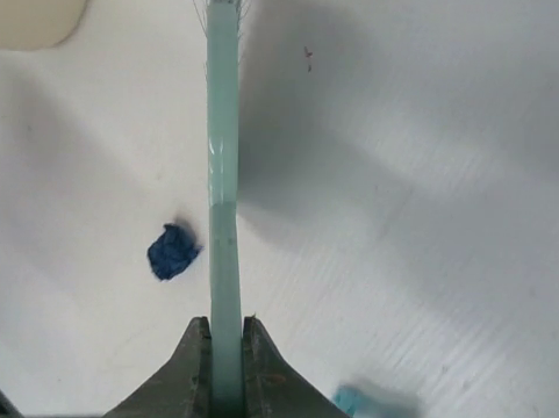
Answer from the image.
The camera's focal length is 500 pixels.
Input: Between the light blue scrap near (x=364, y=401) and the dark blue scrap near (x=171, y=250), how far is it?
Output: 144 millimetres
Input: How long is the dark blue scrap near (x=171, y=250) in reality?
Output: 38 millimetres
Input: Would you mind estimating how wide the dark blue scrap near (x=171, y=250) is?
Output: 26 millimetres
